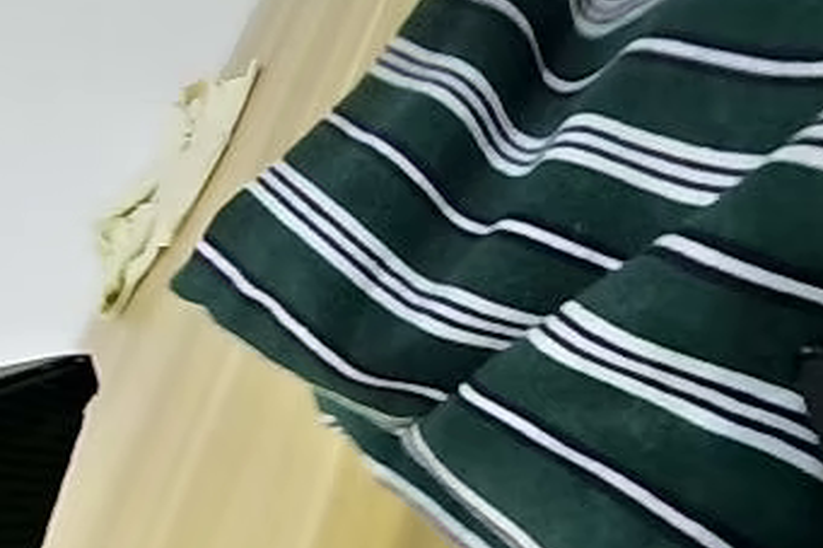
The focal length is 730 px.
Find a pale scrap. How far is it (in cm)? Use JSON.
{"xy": [158, 201], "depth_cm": 60.0}
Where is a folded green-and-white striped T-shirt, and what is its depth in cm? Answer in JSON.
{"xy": [797, 68], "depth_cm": 13.4}
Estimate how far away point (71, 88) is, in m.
0.642
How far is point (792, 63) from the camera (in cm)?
13.5
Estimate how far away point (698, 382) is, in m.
0.104
